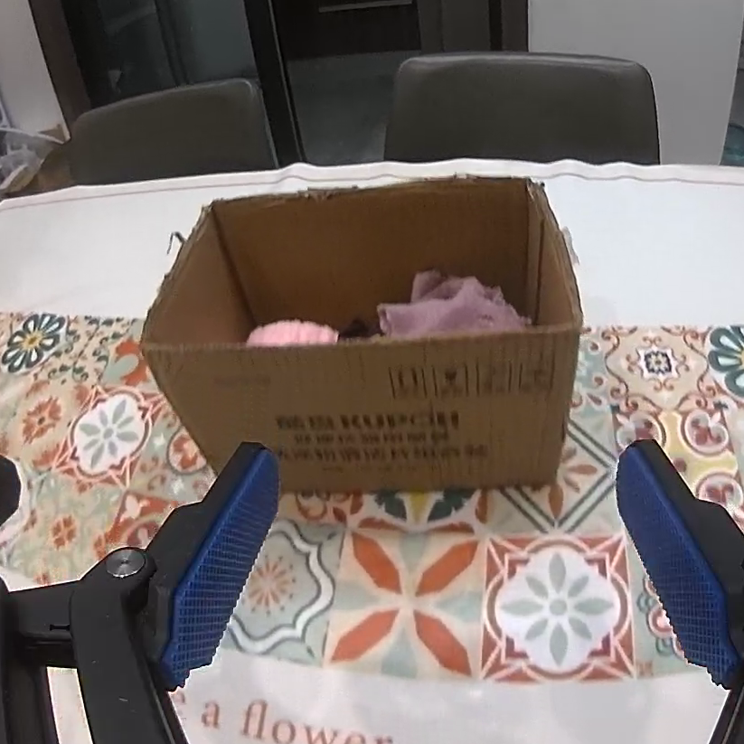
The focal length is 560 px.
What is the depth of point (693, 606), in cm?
7.9
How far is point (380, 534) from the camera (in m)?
0.342
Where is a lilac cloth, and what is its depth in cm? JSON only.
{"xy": [450, 304], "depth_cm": 35.2}
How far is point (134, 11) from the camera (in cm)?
143.9
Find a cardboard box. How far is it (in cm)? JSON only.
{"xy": [385, 409], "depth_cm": 29.5}
